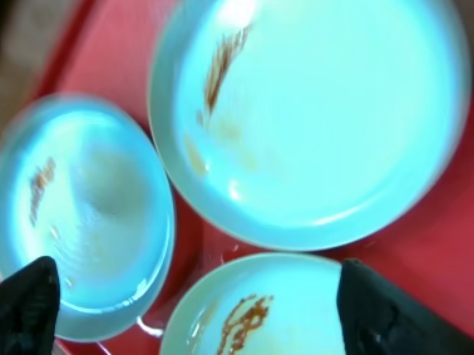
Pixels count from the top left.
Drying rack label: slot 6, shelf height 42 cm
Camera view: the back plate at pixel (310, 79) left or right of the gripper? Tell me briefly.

Hmm, right.

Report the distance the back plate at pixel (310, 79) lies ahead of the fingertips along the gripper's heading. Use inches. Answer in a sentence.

I'd say 6.5 inches.

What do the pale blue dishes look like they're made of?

Glossy plastic or ceramic

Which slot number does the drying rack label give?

The label gives slot 6.

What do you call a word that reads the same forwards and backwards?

A palindrome

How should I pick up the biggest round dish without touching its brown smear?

Grip a clean part of the rim

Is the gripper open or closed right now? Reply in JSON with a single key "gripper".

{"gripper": "open"}

